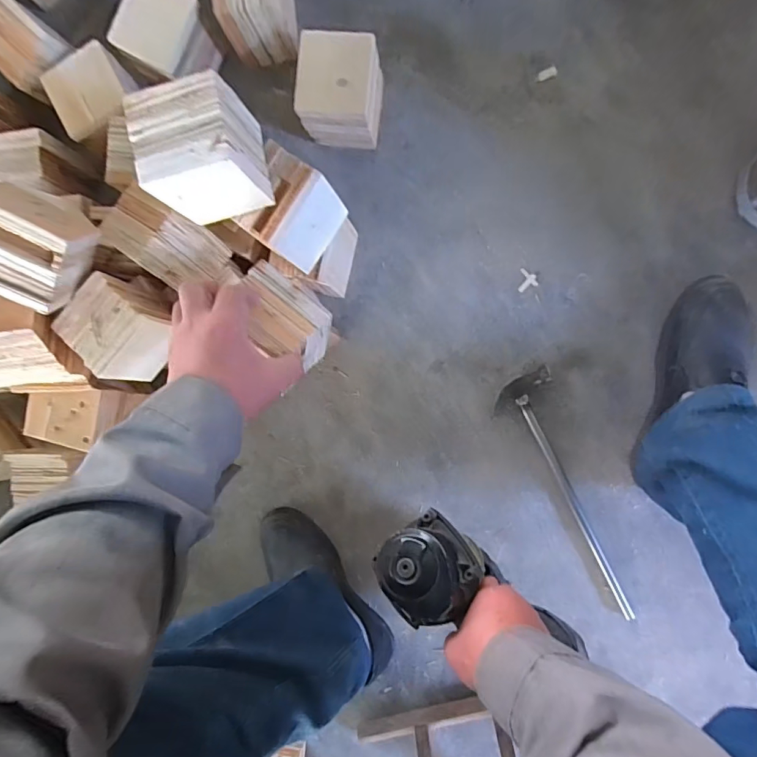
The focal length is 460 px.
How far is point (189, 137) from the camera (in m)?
0.408
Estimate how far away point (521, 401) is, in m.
0.620
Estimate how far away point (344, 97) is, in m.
0.551
